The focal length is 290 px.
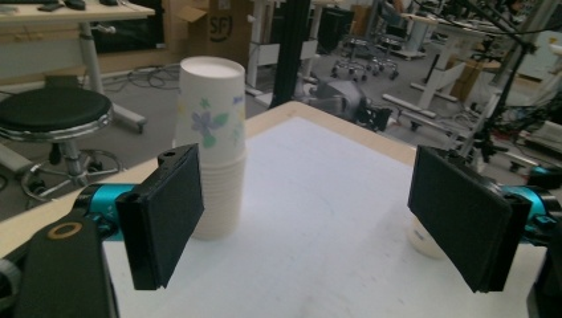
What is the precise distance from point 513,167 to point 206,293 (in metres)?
2.450

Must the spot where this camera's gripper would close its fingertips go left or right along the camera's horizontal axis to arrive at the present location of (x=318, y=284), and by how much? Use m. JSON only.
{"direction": "right", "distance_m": 0.028}

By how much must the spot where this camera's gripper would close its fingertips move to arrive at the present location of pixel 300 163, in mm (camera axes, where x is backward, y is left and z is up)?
(-353, -21, 0)

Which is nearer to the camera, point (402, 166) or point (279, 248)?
point (279, 248)

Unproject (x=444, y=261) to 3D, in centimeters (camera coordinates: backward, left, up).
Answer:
(-33.9, -19.4, -12.2)

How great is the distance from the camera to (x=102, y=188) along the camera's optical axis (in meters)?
0.079

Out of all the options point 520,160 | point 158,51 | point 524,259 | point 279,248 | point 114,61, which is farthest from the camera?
point 158,51

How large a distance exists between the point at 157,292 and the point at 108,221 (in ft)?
0.739

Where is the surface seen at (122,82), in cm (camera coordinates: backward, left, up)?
(-216.5, 120.0, 57.6)

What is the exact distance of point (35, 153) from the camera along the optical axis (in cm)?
134.1

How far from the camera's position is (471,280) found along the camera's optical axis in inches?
2.98

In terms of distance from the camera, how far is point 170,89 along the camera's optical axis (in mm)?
2213

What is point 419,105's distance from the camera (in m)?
2.512

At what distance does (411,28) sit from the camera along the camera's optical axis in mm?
3975

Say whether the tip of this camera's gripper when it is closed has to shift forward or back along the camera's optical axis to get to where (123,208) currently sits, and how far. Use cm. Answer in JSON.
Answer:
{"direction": "back", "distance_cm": 4.7}

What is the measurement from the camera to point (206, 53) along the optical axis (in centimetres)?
235.8

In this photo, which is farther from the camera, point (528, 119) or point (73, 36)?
point (528, 119)

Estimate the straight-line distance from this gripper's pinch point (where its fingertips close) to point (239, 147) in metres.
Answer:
0.165

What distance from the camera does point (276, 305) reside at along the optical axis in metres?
0.265

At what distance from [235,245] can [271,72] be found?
2.712 m

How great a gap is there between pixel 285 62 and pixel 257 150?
0.957 metres

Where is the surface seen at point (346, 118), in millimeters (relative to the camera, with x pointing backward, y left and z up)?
(-1993, -453, 279)

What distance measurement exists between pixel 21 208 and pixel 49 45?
838mm

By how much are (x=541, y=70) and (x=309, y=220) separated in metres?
5.166

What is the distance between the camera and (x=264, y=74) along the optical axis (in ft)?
9.000

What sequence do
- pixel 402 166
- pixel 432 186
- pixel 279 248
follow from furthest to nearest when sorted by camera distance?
1. pixel 402 166
2. pixel 279 248
3. pixel 432 186

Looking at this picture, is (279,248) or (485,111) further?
(485,111)
